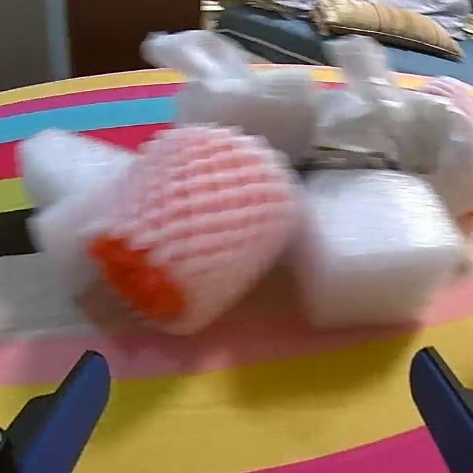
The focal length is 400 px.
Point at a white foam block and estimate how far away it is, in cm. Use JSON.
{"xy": [379, 242], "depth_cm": 14.4}
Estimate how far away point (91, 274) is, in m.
0.143
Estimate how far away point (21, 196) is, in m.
0.224
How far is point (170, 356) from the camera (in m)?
0.153
